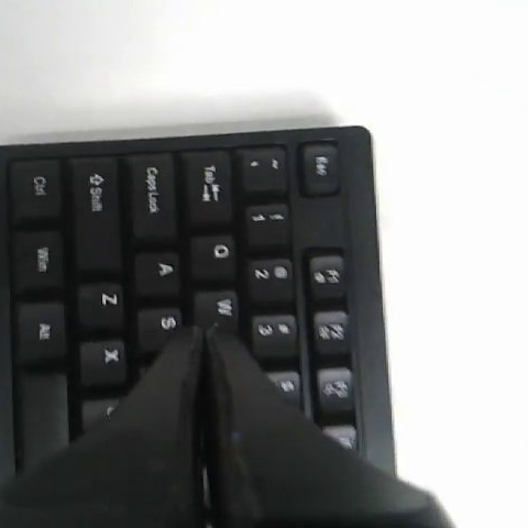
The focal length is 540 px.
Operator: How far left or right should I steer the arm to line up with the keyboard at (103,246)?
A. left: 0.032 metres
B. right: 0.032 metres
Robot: A
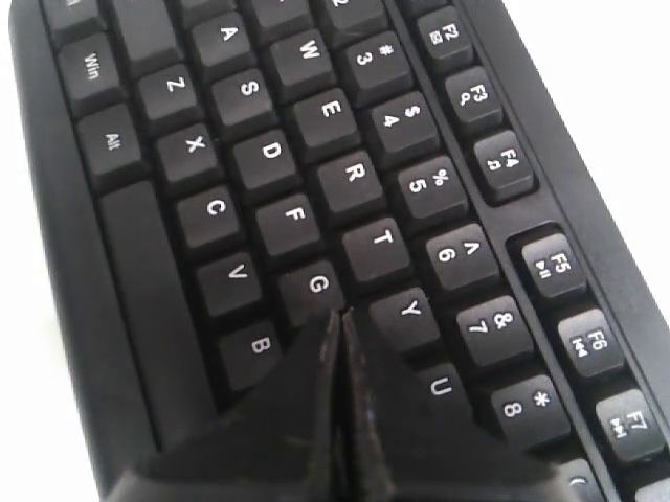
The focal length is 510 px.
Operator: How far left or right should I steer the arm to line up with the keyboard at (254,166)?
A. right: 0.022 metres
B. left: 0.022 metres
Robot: B
